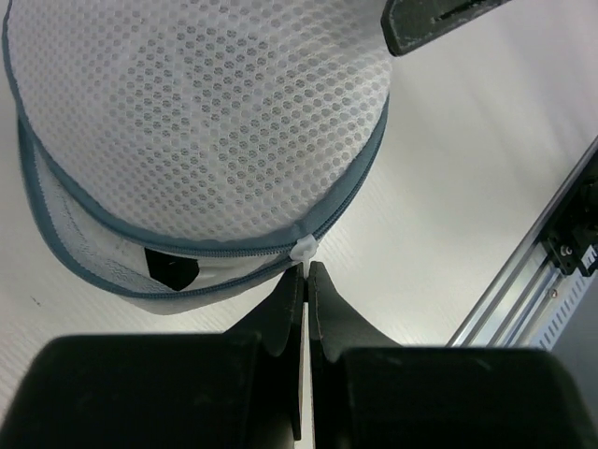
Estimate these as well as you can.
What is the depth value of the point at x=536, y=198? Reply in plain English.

The point at x=536, y=198 is at a depth of 0.423 m.

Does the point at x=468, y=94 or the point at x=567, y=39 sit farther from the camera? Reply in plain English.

Comparing the point at x=567, y=39 and the point at x=468, y=94, the more distant object is the point at x=567, y=39.

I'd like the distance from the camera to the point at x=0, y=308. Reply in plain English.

From the viewpoint of this photo, the point at x=0, y=308 is 0.204 m away.

